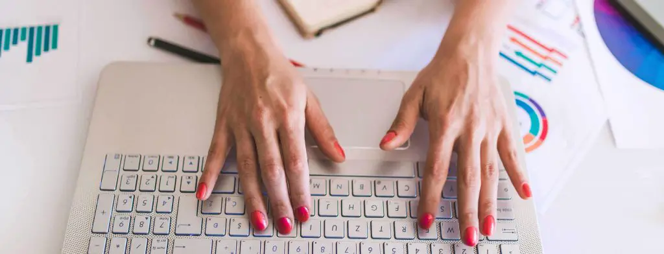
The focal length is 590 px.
Q1. Compute the norm of the vector from the trackpad near (358, 108) to the keyboard key near (103, 213). Measure in centimetres. Leave out the unit.
A1. 22.3

Q2. Along the viewing direction, how far away is the keyboard key near (103, 213) in centimetres? Leave out the unit.
A2. 45.1

Q3. what depth is the spacebar at
Measure in centimetres. Leave out the unit.
A3. 48.2

